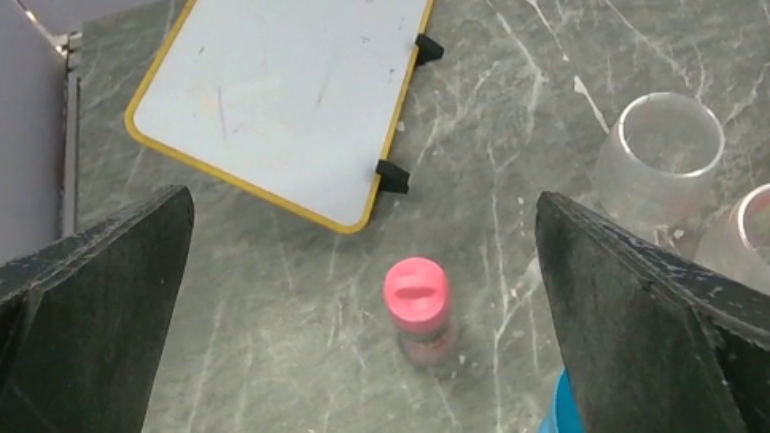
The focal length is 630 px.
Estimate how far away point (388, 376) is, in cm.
48.0
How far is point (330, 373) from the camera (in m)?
0.488
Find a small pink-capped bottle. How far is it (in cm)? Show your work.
Pixel: (417, 287)
Edges: (389, 316), (451, 307)
Size in pixels = sqrt((451 - 389)^2 + (316 - 307)^2) = 63 px
Real size: about 3.8 cm
Depth = focal length * real size / size in pixels = 630 * 3.8 / 63 = 38.0 cm
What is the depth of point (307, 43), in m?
0.565
